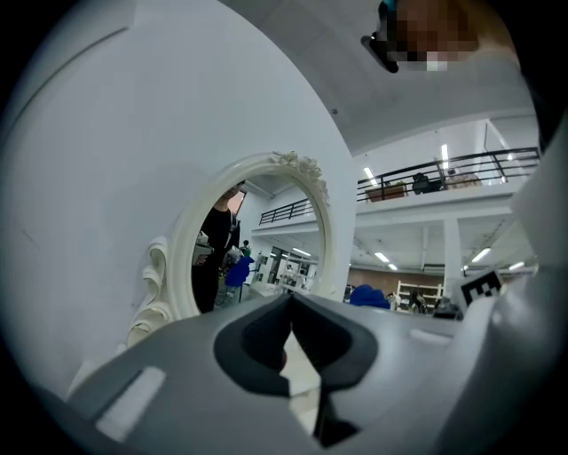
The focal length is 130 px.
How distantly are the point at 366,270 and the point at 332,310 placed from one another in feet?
20.739

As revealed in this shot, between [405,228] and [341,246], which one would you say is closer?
[341,246]

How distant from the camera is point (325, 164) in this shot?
0.620 metres

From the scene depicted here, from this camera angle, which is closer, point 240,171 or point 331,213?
point 240,171

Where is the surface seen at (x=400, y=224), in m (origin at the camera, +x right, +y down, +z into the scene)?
(2.084, -0.057, 2.042)

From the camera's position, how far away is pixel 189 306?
0.219 m

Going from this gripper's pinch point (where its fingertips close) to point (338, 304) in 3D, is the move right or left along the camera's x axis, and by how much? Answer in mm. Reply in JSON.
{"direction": "right", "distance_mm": 28}

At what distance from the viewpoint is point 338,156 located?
739mm

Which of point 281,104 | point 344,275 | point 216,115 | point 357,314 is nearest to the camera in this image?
point 357,314

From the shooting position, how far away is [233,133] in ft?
1.084

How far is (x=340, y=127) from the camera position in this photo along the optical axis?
3.331m

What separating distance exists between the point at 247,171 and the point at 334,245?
16.67 inches

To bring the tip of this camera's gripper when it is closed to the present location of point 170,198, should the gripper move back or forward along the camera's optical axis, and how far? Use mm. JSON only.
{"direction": "forward", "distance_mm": 127}

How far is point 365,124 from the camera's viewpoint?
2826 millimetres

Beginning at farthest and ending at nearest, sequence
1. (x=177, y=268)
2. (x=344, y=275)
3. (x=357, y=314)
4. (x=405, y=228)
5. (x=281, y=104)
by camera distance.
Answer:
(x=405, y=228)
(x=344, y=275)
(x=281, y=104)
(x=177, y=268)
(x=357, y=314)

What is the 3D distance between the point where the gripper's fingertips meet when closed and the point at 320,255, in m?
0.467

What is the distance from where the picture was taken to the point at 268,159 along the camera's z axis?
0.365m

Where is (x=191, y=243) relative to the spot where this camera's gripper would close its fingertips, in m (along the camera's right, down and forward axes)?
(-0.205, -0.021, 0.128)

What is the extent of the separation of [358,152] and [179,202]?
4512 mm

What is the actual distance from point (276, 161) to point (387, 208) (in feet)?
8.664

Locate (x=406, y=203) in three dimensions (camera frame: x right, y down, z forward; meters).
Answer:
(2.117, -0.422, 1.920)

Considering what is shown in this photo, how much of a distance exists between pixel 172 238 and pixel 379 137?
14.727ft

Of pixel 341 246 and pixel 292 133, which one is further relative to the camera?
pixel 341 246

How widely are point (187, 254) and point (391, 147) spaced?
479.7 cm

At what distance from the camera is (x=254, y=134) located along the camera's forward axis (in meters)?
0.374

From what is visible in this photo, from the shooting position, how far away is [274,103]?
444mm

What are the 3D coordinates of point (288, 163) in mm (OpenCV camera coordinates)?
(4, -209, 410)
